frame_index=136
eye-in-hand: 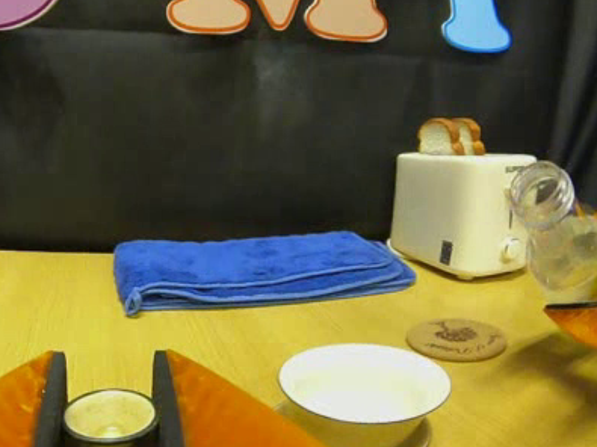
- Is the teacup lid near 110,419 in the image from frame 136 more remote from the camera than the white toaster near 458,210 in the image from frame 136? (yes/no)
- No
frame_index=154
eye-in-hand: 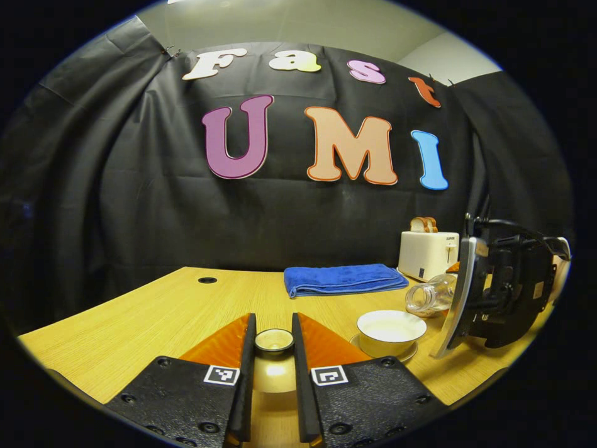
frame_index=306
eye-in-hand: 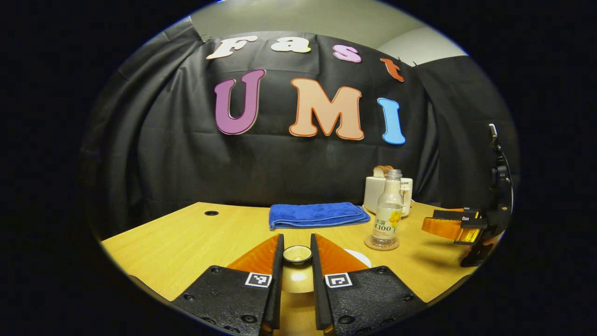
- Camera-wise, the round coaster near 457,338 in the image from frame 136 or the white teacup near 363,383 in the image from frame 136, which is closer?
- The white teacup
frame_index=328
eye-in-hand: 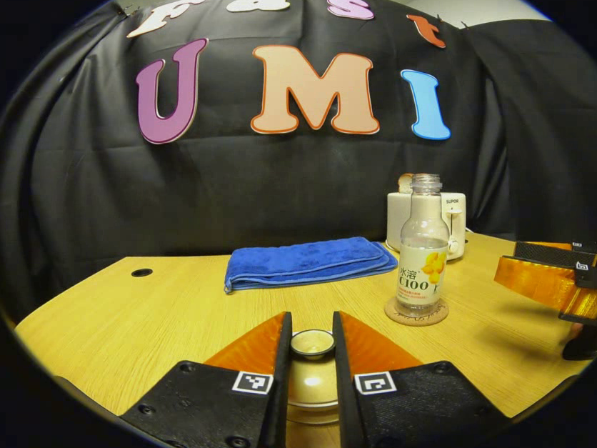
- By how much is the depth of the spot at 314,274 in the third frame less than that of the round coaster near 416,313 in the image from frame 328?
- 15.5 cm
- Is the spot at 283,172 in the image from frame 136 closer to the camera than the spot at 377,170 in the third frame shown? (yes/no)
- No
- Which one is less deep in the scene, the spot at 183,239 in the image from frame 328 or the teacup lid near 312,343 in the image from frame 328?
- The teacup lid near 312,343 in the image from frame 328
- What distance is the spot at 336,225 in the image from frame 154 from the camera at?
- 65.7 cm
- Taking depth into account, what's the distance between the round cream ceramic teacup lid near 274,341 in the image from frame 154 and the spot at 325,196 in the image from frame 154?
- 58.1 cm
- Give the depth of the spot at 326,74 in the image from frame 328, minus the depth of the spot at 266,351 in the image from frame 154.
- 40.2 cm
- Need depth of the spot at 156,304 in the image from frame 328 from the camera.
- 29.5 cm
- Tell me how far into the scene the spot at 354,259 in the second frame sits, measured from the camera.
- 66.5 cm
